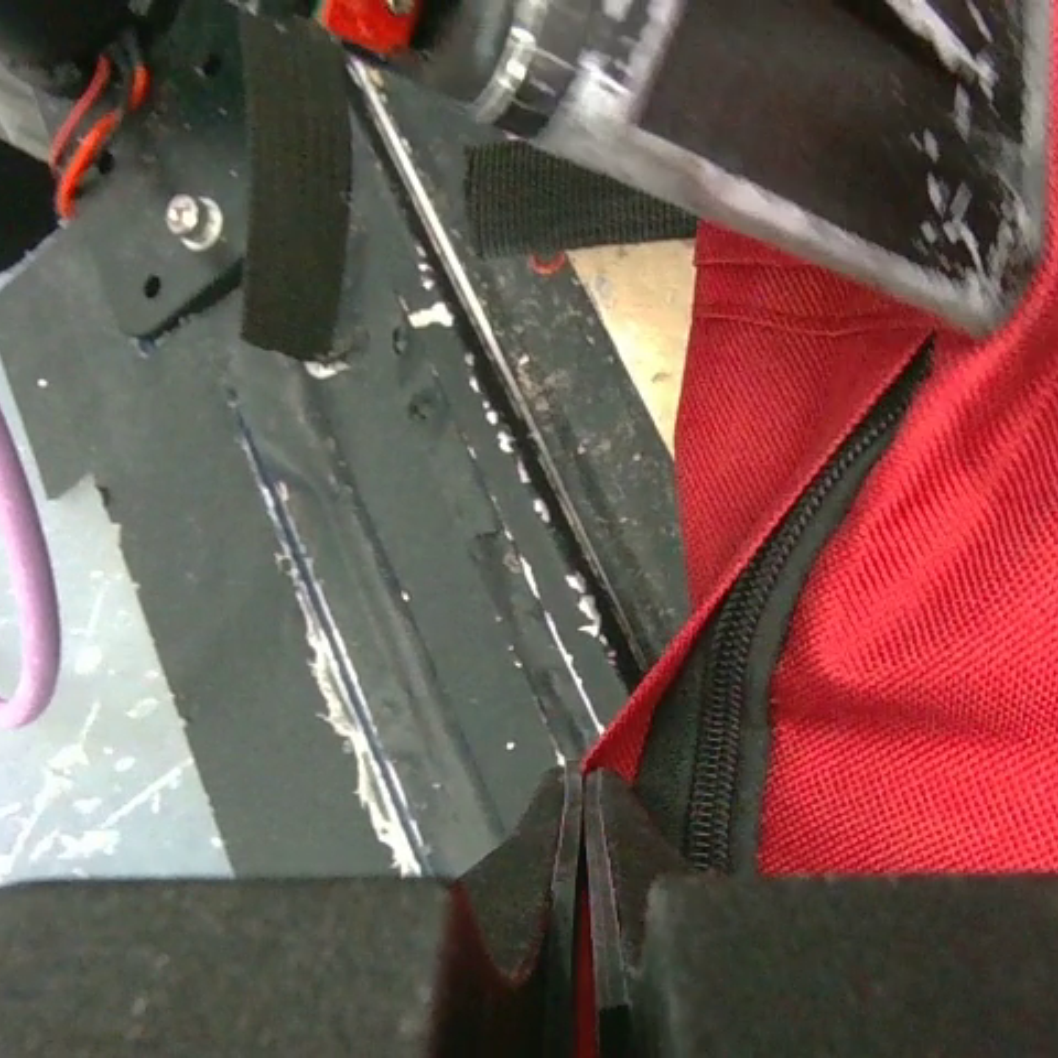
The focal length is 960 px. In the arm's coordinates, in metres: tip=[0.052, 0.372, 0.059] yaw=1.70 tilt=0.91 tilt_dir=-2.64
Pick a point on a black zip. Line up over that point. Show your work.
Black zip: pixel (750, 662)
Spot straight below the gripper: (684, 744)
Gap right in the image ≈ 0.022 m
Gap up in the image ≈ 0.017 m
Image right, in the arm's axes = (cos(yaw), sin(yaw)) = (cos(1.70), sin(1.70)) = (-0.129, 0.992)
Image up, in the arm's axes = (-sin(yaw), cos(yaw)) = (-0.992, -0.129)
Move = gap right * image right + gap up * image up = 0.022 * (-0.129, 0.992) + 0.017 * (-0.992, -0.129) = (-0.020, 0.020) m
Target = tip + move = (0.052, 0.372) + (-0.020, 0.020) = (0.032, 0.392) m
Distance to move = sqrt((-0.020)^2 + 0.020^2) = 0.028 m
Already lined up (within 0.02 m)? 0.028 >= 0.02, so no
